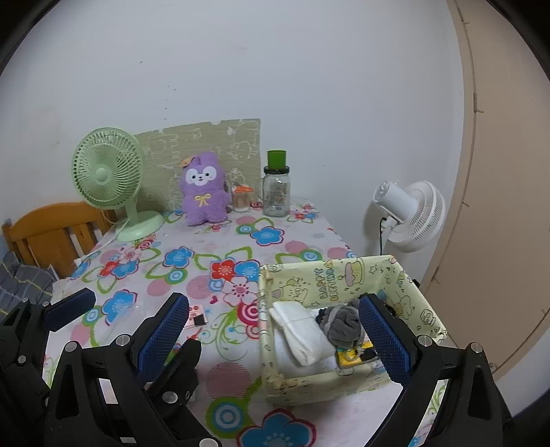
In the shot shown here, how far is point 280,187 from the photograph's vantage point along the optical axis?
56.9cm

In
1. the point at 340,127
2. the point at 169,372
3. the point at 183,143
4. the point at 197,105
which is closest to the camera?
the point at 169,372

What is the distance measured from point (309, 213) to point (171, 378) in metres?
0.59

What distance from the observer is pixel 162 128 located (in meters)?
0.54

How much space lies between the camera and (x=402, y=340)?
6.6 centimetres

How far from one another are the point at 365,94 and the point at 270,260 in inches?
26.57

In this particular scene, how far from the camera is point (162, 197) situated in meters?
0.65

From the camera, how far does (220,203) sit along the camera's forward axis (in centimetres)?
57.4

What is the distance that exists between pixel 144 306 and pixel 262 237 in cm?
31.1

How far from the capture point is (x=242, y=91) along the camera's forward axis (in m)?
0.54

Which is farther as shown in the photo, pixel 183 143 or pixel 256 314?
pixel 183 143

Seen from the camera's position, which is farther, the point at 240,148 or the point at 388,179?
the point at 388,179

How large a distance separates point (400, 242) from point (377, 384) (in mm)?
603

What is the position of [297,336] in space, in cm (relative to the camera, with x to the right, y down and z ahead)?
(2.6, 11.0, 21.2)

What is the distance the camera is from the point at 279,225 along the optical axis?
567mm

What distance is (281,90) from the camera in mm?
553

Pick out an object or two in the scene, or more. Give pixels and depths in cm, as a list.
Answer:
- folded white cloth (302, 333): 21.7 cm

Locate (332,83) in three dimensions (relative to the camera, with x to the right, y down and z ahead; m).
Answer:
(0.199, -0.513, 0.558)
